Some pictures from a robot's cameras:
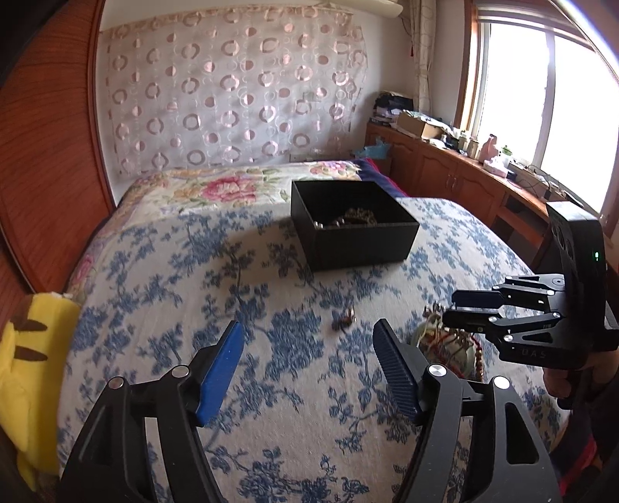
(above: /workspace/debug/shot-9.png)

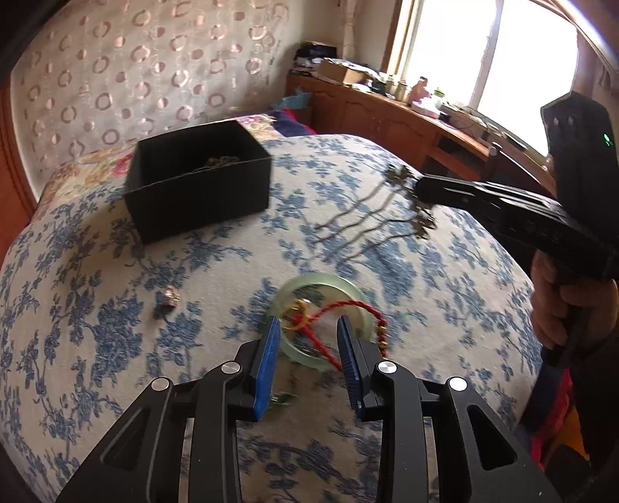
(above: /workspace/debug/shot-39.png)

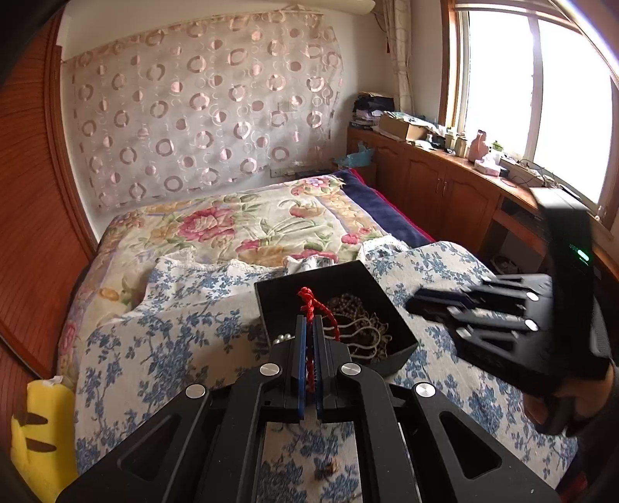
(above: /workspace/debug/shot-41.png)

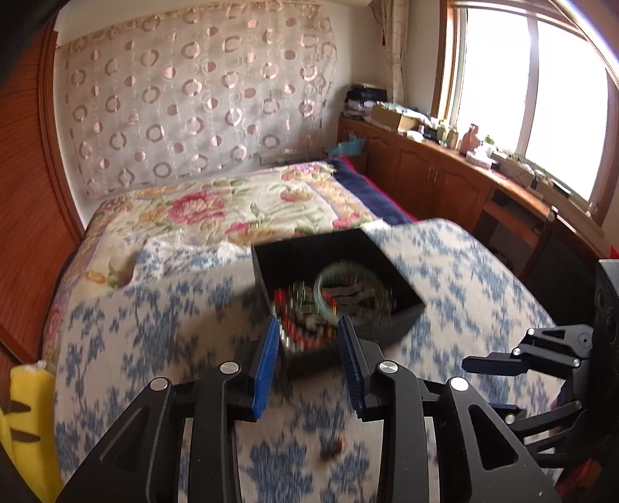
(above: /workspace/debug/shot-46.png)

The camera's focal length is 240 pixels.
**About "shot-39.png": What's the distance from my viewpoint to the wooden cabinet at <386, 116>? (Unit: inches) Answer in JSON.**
{"result_in": 46.9}

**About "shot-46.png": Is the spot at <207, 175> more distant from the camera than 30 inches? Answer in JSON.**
{"result": true}

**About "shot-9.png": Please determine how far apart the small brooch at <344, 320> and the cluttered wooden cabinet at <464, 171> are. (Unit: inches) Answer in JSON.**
{"result_in": 58.7}

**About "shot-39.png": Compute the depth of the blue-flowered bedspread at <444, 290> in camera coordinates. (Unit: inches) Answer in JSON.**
{"result_in": 7.6}

